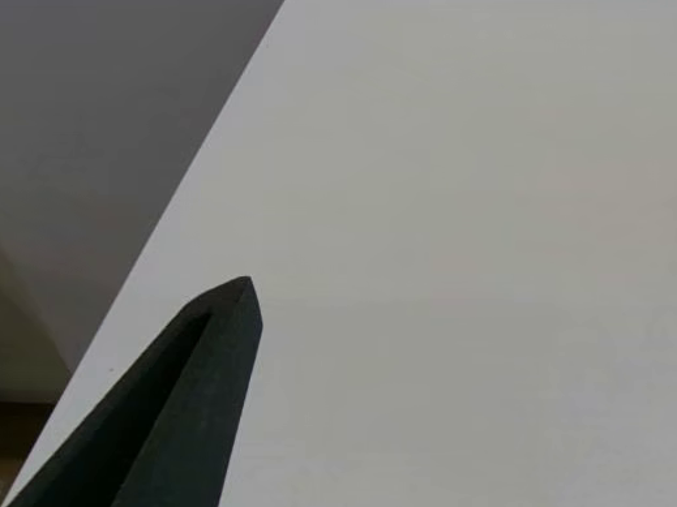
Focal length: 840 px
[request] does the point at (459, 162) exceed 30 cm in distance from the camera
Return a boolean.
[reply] True
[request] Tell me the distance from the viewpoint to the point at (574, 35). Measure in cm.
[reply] The camera is 60.2 cm from the point at (574, 35).
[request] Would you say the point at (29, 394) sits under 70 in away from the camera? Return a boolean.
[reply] True
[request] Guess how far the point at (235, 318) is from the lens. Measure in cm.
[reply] About 11.3 cm.
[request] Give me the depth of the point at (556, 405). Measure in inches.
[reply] Somewhere near 13.6 in.
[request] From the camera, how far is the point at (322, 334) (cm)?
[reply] Maybe 40.0 cm.
